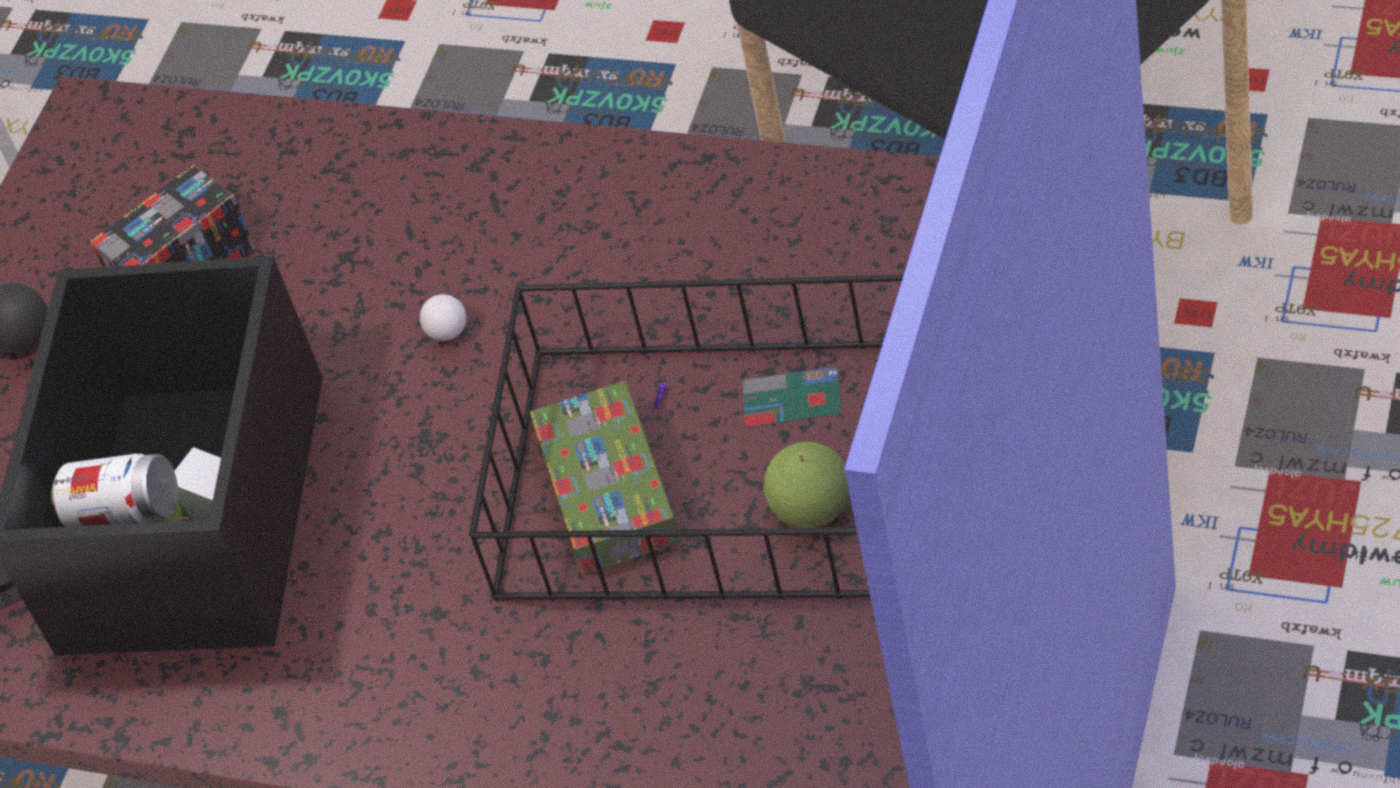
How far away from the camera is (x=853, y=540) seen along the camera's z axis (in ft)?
8.367

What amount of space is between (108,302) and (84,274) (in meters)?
0.038

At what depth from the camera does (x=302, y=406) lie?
2698 mm

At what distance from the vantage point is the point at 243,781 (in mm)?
2497

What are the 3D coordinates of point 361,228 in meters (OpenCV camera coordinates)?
(-0.326, -0.160, 2.880)

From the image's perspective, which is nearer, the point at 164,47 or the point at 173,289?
the point at 173,289

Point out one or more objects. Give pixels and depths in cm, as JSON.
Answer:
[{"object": "jar", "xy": [115, 491], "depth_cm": 253.6}, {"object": "ball", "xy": [443, 317], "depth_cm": 273.9}]

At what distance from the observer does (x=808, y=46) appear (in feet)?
10.663

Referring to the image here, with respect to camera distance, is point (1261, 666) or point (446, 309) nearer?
point (446, 309)

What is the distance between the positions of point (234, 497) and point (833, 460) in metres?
0.504

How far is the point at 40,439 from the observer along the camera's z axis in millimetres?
2578

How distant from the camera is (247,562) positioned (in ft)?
8.260

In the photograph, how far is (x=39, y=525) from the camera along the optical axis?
2.565 metres

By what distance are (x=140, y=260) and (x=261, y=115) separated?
10.88 inches

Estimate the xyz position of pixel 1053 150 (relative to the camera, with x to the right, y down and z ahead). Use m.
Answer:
(0.275, -0.189, 2.322)

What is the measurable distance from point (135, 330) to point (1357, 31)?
1.752 metres

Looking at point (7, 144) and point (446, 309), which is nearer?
point (446, 309)

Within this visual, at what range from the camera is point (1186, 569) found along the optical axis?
329.4 cm
